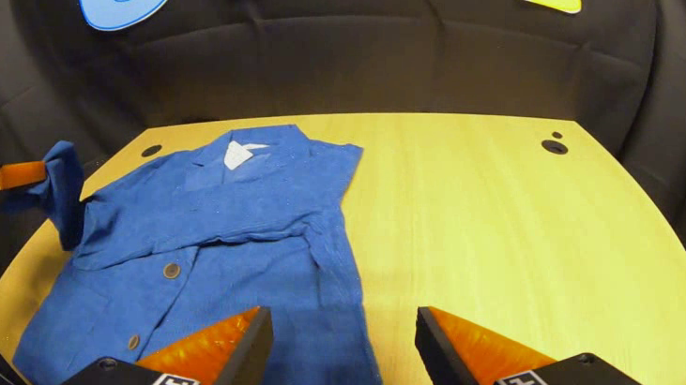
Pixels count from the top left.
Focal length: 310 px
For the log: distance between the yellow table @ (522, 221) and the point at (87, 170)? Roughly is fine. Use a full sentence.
The segment joining the yellow table @ (522, 221) and the point at (87, 170) has a length of 115 centimeters.
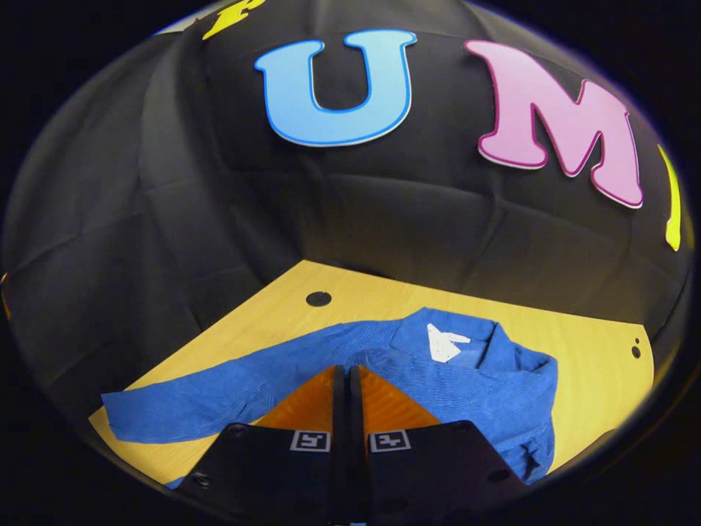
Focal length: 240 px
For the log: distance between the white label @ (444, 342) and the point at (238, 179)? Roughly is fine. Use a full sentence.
The segment joining the white label @ (444, 342) and the point at (238, 179) has a length of 62 centimeters.
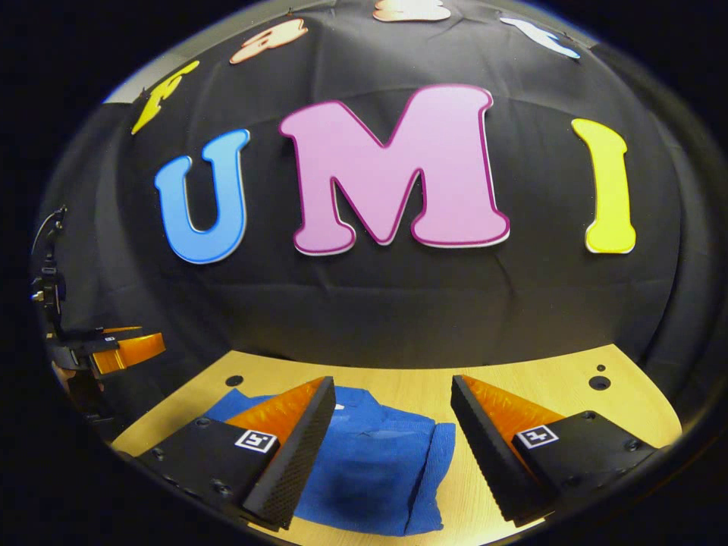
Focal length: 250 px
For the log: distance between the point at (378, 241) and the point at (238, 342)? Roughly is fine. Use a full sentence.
The segment joining the point at (378, 241) and the point at (238, 342) has a length of 54 centimeters.
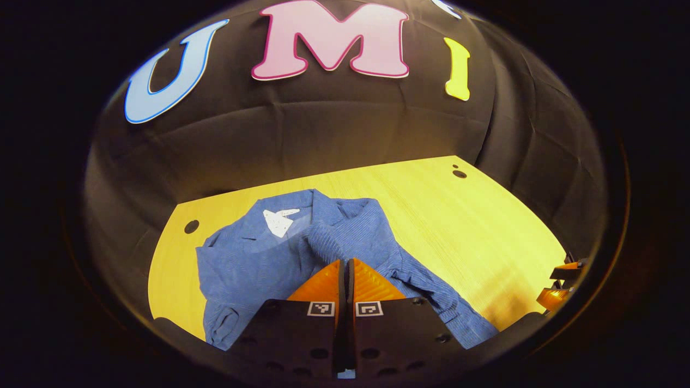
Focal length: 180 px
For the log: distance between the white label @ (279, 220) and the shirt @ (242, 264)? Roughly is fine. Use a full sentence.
The segment joining the white label @ (279, 220) and the shirt @ (242, 264) has a length of 14 centimeters.
